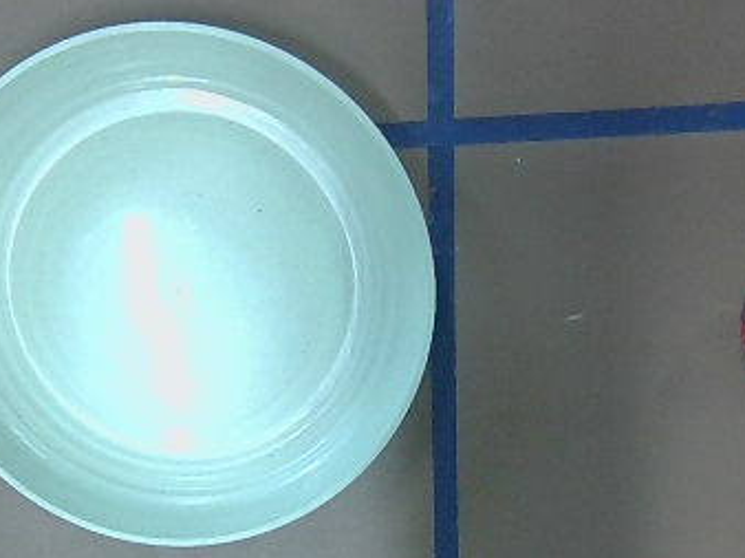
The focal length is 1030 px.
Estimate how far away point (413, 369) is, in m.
0.385
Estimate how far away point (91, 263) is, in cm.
39.6
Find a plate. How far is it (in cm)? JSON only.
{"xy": [173, 261], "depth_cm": 39.5}
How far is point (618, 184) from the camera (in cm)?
38.7
